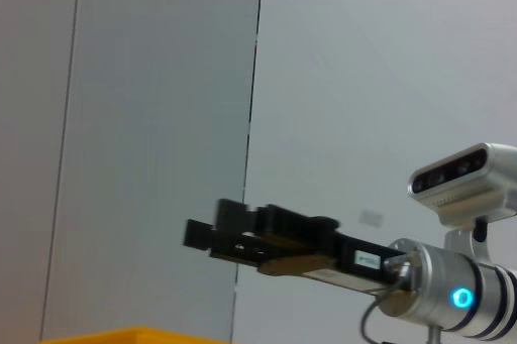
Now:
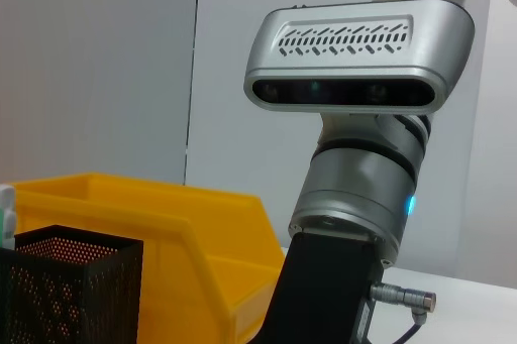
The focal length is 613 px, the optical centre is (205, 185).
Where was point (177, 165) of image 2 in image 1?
[224, 317]
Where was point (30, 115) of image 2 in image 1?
[84, 269]
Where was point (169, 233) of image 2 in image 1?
out of view
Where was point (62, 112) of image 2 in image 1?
[114, 266]
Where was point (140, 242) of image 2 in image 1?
out of view
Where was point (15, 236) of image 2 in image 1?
out of view
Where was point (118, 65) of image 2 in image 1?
[170, 219]
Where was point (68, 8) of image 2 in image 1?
[126, 169]
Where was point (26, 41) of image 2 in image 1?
[86, 201]
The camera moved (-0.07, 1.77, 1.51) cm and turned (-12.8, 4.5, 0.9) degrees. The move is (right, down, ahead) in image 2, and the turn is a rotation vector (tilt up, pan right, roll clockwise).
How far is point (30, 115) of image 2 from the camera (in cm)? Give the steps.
In image 1: (84, 269)
Lens distortion: small
Corrected for the turn = (84, 269) rotated by (12.8, -4.5, -0.9) degrees = (34, 134)
Disparity in y = 134 − 115 = 19 px
Pixels from centre = 134 − 185 = -51 px
Depth = (focal length × move down − pixels from centre × move ahead) / disparity = (613 × 1.77 − (-51) × 1.51) / 19 = (1085.01 − (-77.01)) / 19 = 1162.02 / 19 = 61.2 cm
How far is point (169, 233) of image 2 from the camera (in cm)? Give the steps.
In image 1: out of view, so can't triangulate
Depth by eye ≈ 43.3 cm
